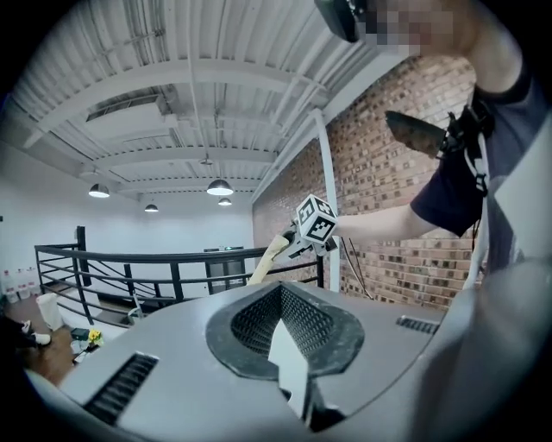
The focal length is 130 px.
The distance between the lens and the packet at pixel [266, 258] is 0.37 m.
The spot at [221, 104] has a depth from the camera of 1.45 m.
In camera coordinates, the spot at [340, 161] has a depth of 1.24 m.
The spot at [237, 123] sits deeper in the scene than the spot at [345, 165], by 0.76 m.
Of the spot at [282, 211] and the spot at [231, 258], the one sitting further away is the spot at [282, 211].
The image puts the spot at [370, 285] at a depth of 0.94 m.
